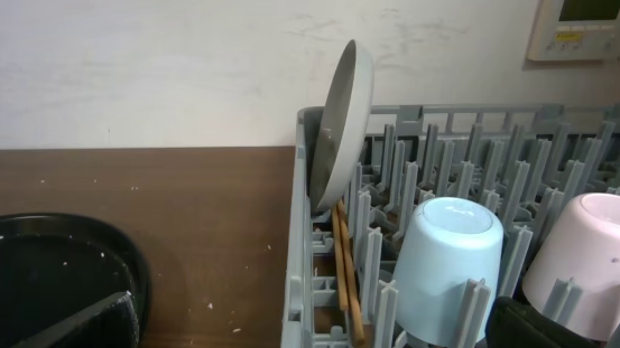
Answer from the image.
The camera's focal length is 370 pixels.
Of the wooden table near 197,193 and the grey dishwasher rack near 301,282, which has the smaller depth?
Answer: grey dishwasher rack
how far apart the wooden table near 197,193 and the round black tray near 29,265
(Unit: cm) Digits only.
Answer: 19.8
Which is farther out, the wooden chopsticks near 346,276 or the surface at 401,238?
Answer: surface at 401,238
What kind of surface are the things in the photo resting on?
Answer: A dark brown tabletop
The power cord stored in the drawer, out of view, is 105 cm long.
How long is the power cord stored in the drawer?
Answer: The power cord is 105 cm long.
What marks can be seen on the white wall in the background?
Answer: Faint smudges and scuffs
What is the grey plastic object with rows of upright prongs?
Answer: A dish rack
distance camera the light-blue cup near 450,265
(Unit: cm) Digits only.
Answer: 22.4
